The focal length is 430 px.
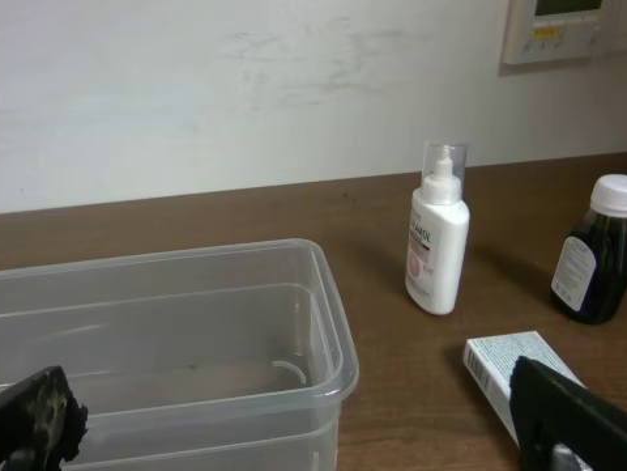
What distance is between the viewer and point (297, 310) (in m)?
0.296

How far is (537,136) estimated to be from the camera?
2.096 feet

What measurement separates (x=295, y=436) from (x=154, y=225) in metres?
0.406

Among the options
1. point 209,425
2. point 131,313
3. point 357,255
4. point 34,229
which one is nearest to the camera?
point 209,425

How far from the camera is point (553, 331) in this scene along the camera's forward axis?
350 mm

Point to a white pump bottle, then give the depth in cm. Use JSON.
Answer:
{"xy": [438, 238], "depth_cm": 33.1}

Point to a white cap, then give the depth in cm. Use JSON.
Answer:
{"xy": [619, 196], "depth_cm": 31.0}

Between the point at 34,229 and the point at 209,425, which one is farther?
the point at 34,229

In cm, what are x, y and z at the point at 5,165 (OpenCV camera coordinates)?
(-43.7, -10.0, 55.9)

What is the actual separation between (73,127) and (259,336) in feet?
1.422

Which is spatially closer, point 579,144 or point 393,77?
point 393,77

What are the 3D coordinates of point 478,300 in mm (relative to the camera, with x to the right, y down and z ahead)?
(143, 57, 386)

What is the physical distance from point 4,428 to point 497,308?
14.69 inches

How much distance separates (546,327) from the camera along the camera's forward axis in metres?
0.353

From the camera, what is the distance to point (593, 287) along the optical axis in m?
0.337

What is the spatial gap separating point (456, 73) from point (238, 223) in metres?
0.350

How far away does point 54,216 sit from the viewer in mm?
574

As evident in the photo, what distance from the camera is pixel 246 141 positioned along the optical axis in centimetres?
58.9

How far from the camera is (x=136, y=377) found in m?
0.318
